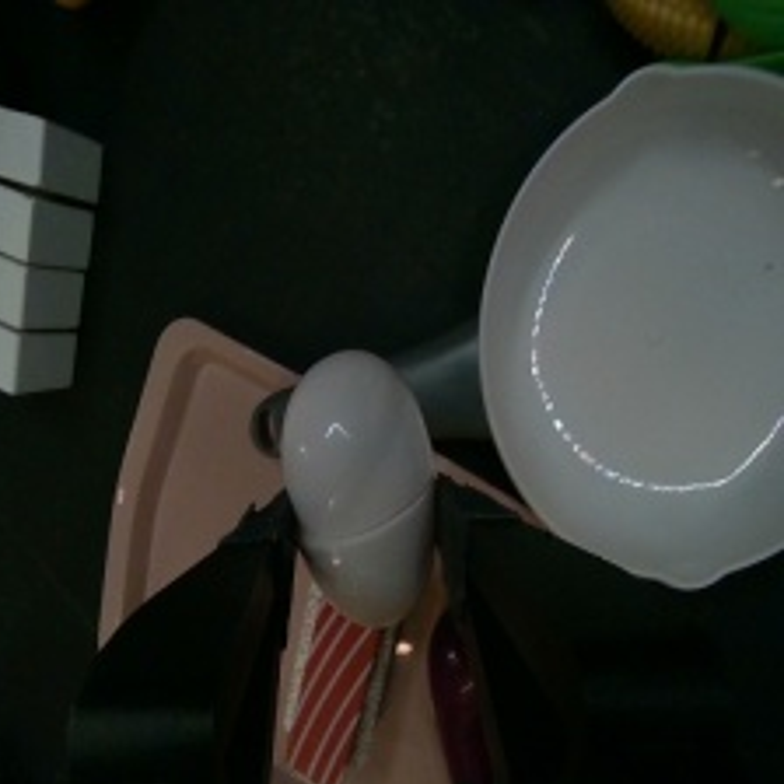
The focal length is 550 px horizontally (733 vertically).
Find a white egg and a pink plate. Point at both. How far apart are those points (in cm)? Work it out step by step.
White egg: pixel (355, 467), depth ≈ 11.8 cm
Pink plate: pixel (180, 460), depth ≈ 24.7 cm
Gap in the image plane ≈ 7.4 cm
Depth gap = 24.7 - 11.8 = 12.9 cm
Total distance = √(gap in the image plane² + depth gap²) = √(7.4² + 12.9²) = 14.9 cm
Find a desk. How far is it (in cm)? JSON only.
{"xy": [169, 180], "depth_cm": 23.4}
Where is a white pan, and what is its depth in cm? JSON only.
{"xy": [666, 313], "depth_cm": 17.2}
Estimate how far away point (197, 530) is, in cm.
24.8
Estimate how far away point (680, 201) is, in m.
0.166
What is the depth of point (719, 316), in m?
0.168
